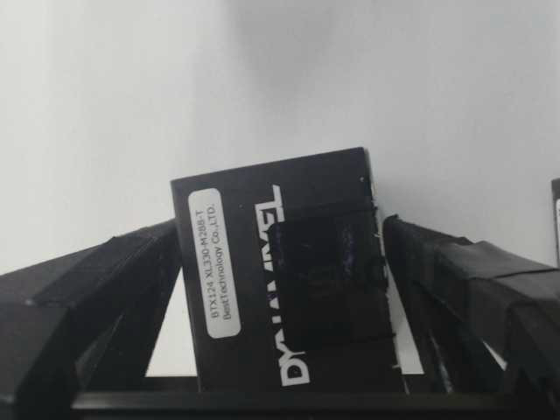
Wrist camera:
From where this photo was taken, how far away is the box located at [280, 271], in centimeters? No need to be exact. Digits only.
13
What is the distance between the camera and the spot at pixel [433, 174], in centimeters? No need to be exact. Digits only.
18
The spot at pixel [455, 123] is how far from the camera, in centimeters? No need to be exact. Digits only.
18
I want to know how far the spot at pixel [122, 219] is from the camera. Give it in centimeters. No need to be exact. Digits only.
19
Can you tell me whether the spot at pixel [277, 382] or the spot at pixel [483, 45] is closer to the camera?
spot at pixel [277, 382]
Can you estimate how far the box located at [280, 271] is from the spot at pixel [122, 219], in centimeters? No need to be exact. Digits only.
8
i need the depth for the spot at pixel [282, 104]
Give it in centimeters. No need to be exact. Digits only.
19
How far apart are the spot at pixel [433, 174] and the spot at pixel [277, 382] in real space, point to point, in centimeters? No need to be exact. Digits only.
9
